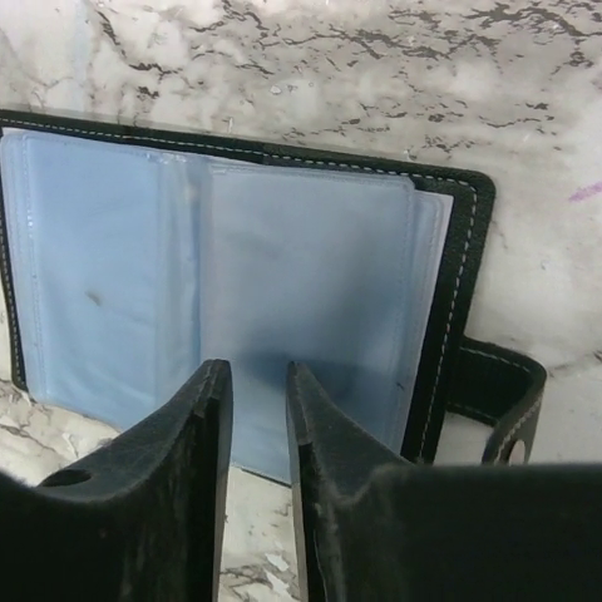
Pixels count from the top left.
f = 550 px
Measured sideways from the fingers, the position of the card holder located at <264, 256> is 0.002 m right.
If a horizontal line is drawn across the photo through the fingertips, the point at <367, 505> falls below it.
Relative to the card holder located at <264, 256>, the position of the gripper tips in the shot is lower.
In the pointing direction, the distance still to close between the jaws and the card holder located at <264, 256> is 0.023 m.
